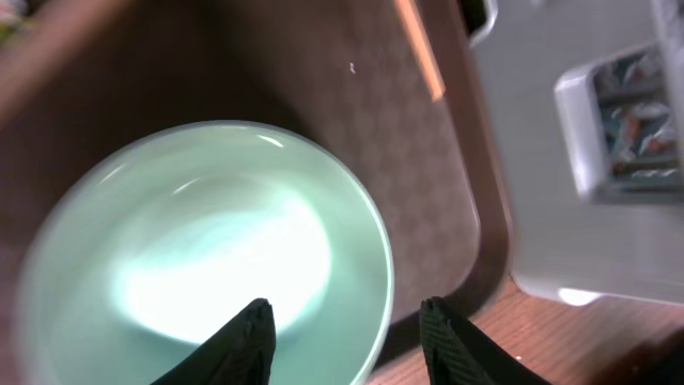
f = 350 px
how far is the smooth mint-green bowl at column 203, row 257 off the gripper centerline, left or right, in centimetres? left by 6.0 centimetres
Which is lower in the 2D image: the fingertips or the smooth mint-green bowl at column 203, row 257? the fingertips
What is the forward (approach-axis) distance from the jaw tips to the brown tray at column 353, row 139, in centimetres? roughly 11.0 centimetres
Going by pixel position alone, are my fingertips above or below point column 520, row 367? above
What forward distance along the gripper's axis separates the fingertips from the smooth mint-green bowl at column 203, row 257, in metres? roughly 0.052 metres
